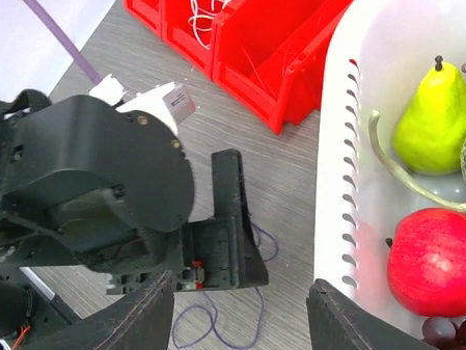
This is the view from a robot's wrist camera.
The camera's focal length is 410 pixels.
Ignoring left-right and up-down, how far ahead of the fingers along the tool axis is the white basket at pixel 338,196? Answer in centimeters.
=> 7.7 cm ahead.
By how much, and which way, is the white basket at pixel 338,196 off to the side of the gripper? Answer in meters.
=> Should be 0.053 m right.
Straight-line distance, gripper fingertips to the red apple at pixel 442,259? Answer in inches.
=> Looks like 6.5 in.
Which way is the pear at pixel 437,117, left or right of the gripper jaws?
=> Right!
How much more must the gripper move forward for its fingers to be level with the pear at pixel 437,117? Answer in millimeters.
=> Still 169 mm.
